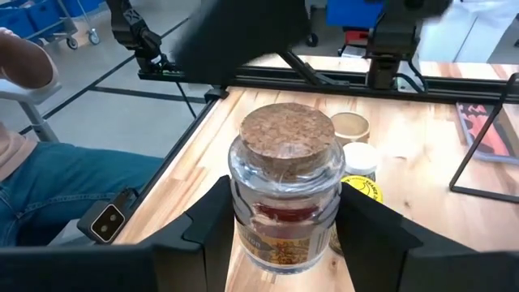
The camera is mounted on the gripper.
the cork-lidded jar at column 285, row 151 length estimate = 6.5 cm
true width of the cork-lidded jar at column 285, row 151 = 3.5 cm
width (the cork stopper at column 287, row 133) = 2.7 cm
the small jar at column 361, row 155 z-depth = 31.3 cm
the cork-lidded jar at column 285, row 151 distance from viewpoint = 7.5 cm
